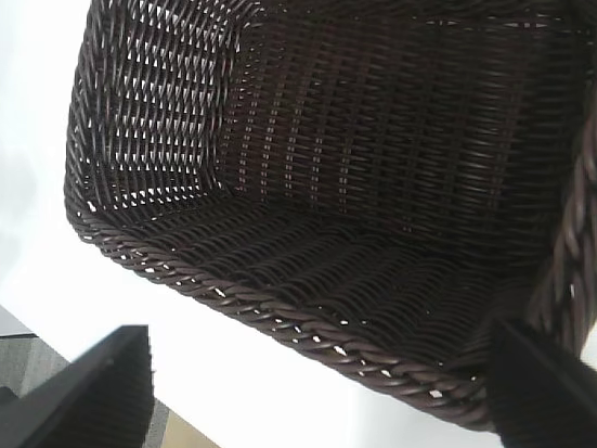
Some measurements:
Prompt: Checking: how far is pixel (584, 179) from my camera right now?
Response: Approximately 15.2 cm

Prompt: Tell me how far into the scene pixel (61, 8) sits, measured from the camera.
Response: Approximately 55.5 cm

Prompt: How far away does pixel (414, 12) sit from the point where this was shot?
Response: Approximately 30.4 cm

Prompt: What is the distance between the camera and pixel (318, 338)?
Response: Approximately 20.9 cm

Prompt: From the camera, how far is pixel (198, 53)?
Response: Approximately 36.9 cm

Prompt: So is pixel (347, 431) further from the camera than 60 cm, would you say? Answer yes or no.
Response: No

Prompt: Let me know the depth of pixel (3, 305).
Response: Approximately 53.1 cm

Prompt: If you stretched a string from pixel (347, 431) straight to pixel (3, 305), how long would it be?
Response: Approximately 37.5 cm

